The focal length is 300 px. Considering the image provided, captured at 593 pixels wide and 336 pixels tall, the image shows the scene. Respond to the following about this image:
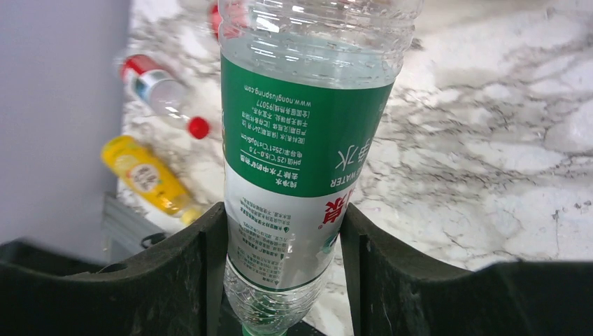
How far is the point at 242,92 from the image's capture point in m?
0.09

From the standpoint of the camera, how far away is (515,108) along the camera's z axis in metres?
0.28

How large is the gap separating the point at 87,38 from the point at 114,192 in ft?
1.06

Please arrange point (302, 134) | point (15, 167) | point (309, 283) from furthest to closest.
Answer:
point (15, 167), point (309, 283), point (302, 134)

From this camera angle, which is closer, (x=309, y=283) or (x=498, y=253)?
(x=309, y=283)

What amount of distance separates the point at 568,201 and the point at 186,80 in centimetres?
52.6

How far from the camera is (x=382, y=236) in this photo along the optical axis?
9.8 cm

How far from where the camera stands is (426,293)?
5.0 cm

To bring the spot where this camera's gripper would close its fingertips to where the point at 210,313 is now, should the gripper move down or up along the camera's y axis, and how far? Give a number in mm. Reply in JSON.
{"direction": "down", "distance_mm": 32}

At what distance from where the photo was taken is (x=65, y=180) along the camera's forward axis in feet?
2.00

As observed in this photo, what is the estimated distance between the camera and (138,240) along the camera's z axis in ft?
2.09

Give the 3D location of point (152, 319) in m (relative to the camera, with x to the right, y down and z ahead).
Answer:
(-0.031, 0.032, 0.064)

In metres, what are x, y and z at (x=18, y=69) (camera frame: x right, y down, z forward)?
(-0.468, -0.168, 0.501)

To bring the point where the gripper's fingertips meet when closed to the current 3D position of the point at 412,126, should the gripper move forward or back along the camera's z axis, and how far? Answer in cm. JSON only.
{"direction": "forward", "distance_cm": 17.8}

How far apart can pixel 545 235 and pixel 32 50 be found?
2.506ft

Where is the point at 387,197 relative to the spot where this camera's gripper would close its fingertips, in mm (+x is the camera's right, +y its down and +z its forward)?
(109, 13, 201)

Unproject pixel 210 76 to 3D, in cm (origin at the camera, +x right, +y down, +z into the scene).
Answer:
(-14.0, -14.8, 48.0)

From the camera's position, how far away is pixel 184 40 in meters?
0.50

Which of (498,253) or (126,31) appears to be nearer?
(498,253)

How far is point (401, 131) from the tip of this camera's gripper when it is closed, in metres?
0.23

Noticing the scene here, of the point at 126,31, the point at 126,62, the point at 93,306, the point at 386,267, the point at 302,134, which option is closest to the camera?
the point at 93,306

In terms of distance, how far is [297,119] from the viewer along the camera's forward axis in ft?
0.30

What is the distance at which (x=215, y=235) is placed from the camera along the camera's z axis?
0.11 metres

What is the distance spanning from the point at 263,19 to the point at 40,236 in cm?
74.9

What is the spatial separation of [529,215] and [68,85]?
2.415 feet

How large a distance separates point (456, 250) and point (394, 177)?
99mm

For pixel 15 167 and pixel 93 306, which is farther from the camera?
pixel 15 167
